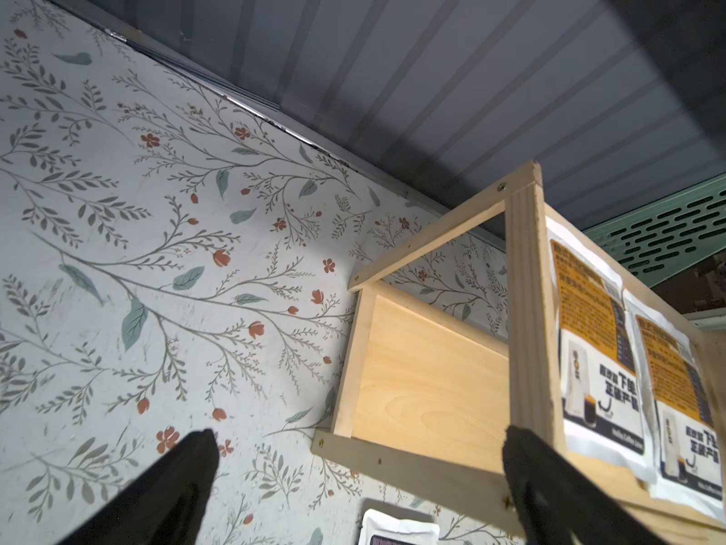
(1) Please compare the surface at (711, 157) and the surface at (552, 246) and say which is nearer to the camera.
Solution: the surface at (552, 246)
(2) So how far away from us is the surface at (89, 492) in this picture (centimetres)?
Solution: 20.4 centimeters
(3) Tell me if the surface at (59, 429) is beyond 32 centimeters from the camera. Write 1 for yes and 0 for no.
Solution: 0
